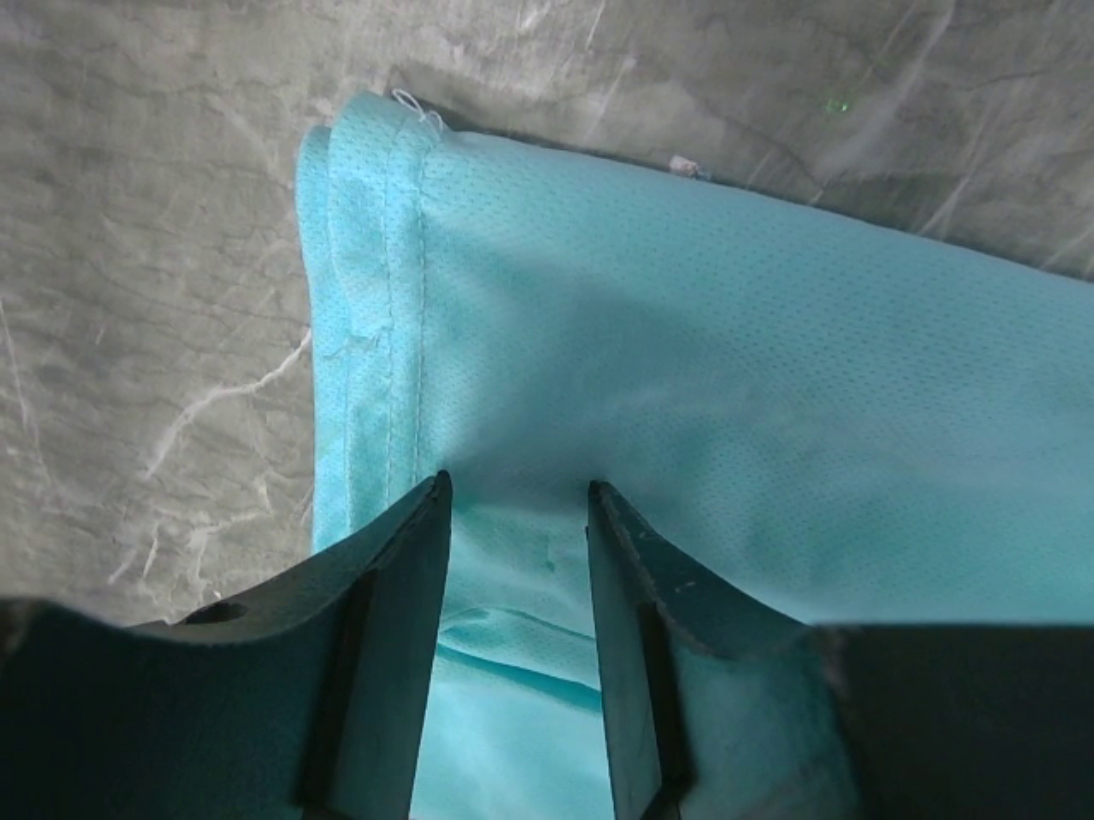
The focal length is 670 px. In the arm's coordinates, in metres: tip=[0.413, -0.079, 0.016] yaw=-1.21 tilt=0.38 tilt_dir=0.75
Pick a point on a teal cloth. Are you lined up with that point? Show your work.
Teal cloth: pixel (841, 405)
Going straight down, the gripper lands at: (523, 477)
Offset right in the picture ≈ 0.065 m
Offset up in the picture ≈ 0.027 m
Picture right, in the arm's axes = (cos(yaw), sin(yaw)) = (cos(-1.21), sin(-1.21)) = (0.353, -0.936)
Picture up, in the arm's axes = (-sin(yaw), cos(yaw)) = (0.936, 0.353)
Move = offset right × picture right + offset up × picture up = 0.065 × (0.353, -0.936) + 0.027 × (0.936, 0.353) = (0.048, -0.051) m
New position = tip + move = (0.413, -0.079) + (0.048, -0.051) = (0.461, -0.130) m
Distance to move = √(0.048² + (-0.051)²) = 0.070 m
Lined up (within 0.02 m)? 0.070 ≥ 0.02, so no
